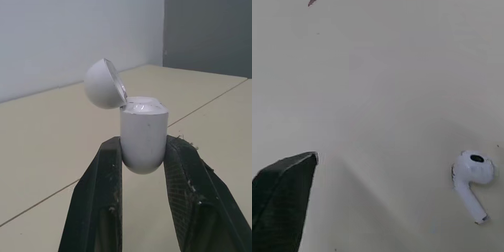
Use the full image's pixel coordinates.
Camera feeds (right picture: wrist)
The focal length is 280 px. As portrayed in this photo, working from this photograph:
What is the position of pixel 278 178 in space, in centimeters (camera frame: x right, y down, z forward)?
(-2.5, 1.4, 7.3)

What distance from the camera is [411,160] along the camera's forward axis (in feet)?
0.415

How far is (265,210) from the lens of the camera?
0.065m

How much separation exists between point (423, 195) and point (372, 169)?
2.5 cm

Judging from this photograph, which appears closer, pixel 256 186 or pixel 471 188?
pixel 256 186

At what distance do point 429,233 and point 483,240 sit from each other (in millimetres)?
23

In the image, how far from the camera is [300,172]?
0.289 feet

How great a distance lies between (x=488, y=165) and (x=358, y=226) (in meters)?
0.062

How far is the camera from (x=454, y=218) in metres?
0.118

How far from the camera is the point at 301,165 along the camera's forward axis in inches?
3.55

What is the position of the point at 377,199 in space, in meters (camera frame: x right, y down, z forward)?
(0.000, 0.032, 0.124)

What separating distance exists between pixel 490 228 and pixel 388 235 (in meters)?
0.043

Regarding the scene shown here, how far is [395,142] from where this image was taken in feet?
0.424

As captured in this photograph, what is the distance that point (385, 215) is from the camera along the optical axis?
0.121 metres

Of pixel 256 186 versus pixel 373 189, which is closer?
pixel 256 186

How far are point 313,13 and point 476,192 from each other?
0.410 ft

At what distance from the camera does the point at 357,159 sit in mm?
129

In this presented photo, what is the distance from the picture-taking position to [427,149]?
12.7cm

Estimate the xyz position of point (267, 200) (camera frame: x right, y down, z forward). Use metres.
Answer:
(-0.026, 0.017, 0.066)

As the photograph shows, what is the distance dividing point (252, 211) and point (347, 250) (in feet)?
0.213
